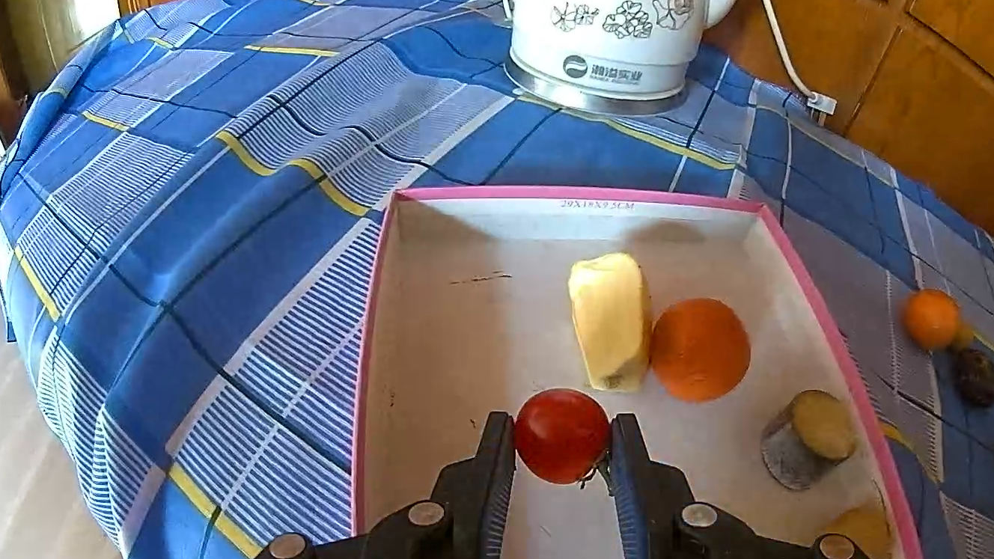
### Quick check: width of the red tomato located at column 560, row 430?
2.3 centimetres.

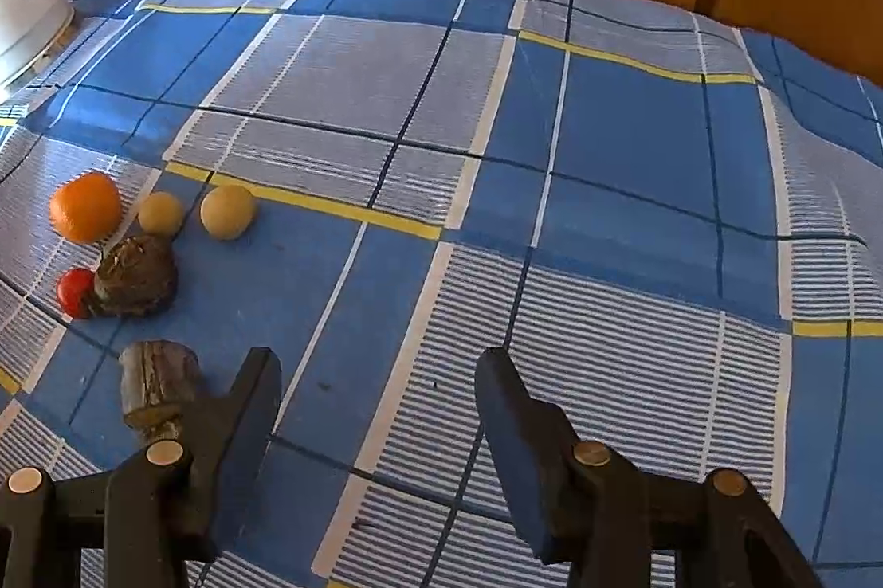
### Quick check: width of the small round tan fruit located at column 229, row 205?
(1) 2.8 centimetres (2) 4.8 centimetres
1

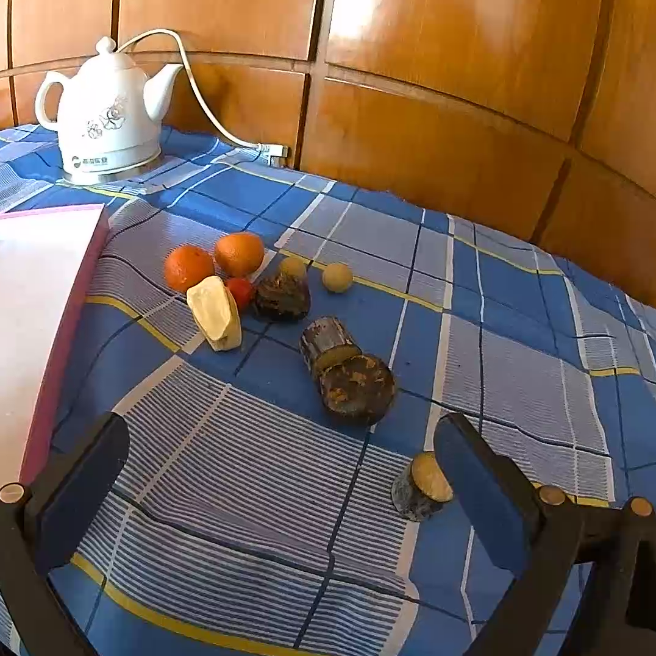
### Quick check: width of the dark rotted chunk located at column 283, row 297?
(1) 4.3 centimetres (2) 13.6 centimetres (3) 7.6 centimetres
1

